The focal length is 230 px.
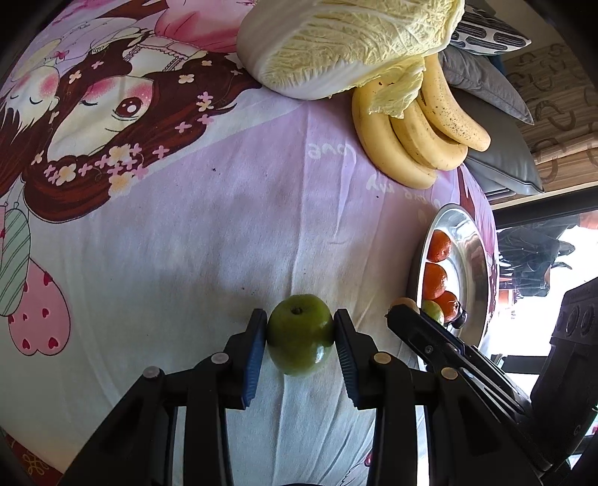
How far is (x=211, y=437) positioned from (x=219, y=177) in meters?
0.139

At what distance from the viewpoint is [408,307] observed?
135 mm

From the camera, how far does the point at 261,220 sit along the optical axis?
14.7cm

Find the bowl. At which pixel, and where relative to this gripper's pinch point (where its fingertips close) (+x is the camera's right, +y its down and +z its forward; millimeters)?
[475,239], offset (269, -61, 141)

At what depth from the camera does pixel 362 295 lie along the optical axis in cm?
18.4

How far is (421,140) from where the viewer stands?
0.173 meters

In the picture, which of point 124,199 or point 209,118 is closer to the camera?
point 124,199

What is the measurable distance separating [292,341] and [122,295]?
99mm

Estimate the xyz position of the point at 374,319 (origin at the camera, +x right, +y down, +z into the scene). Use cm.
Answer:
(6.7, 5.4, 18.8)

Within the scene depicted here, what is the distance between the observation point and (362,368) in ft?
0.247

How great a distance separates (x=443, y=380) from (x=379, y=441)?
35 mm

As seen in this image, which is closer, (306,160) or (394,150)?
(306,160)

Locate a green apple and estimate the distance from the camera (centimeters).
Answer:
[299,333], 10.7 centimeters

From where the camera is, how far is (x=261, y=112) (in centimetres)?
15.4

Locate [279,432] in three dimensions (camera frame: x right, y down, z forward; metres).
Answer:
(-0.014, 0.131, 0.134)

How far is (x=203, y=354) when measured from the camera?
120 millimetres

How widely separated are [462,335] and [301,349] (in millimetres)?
316

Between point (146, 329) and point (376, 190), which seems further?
point (376, 190)

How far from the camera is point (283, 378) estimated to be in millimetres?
142
